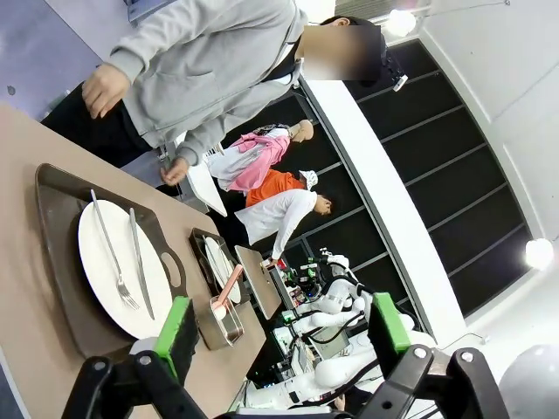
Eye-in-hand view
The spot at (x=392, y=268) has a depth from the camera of 4.7 m.
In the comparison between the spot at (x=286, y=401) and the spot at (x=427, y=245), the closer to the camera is the spot at (x=286, y=401).
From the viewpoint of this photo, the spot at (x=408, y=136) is 4.8 m away.
